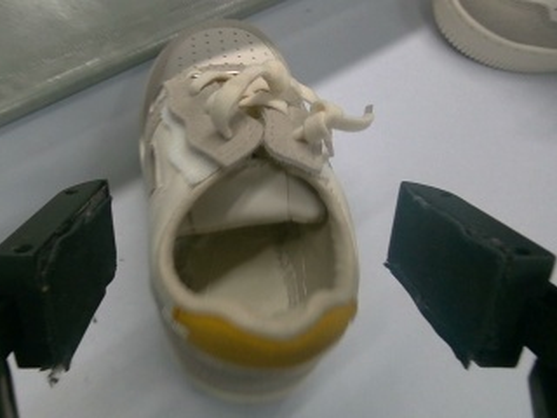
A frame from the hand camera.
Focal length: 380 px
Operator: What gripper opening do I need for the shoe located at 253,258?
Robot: 6.1 cm.
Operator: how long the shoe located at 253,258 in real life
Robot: 14.9 cm.
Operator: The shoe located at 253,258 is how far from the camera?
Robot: 16.2 cm.
